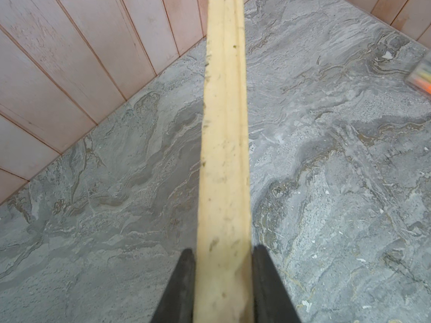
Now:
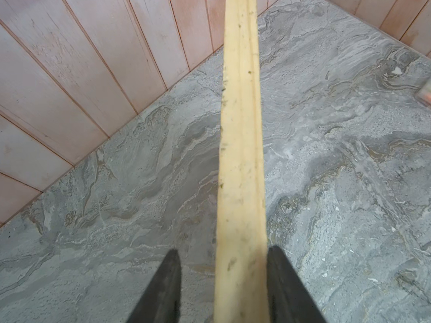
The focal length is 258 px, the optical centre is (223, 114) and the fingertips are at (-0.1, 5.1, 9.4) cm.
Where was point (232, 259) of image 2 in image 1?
[215, 239]
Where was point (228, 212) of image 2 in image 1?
[210, 191]
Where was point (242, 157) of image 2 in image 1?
[225, 134]
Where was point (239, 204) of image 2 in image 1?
[222, 182]
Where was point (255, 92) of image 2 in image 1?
[240, 67]
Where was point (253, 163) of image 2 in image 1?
[237, 140]
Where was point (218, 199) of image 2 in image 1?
[201, 178]
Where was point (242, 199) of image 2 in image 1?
[225, 177]
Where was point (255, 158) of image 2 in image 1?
[239, 135]
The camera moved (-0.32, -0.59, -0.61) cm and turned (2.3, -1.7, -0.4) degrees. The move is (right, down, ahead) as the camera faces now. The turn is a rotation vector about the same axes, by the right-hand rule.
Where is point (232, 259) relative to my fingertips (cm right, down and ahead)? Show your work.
Match in image 1: (215, 239)
Lens distortion: small, but non-square pixels can throw off triangulation
Depth by eye ≈ 8.6 cm
Right of the camera ≈ 0.3 cm
Down from the camera ≈ 4.5 cm
From the fingertips = (right, down, depth) - fingertips = (0.3, 4.5, 8.6) - (-0.1, 5.1, 9.4) = (0.4, -0.6, -0.8) cm
Would the fingertips close on that exact spot? yes
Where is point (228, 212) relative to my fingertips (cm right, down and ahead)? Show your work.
Match in image 1: (210, 191)
Lens distortion: small, but non-square pixels can throw off triangulation
Depth by eye ≈ 9.4 cm
Right of the camera ≈ 0.2 cm
Down from the camera ≈ 3.3 cm
From the fingertips = (right, down, depth) - fingertips = (0.2, 3.3, 9.4) - (-0.1, 5.1, 9.4) = (0.3, -1.8, 0.0) cm
Would the fingertips close on that exact spot? maybe
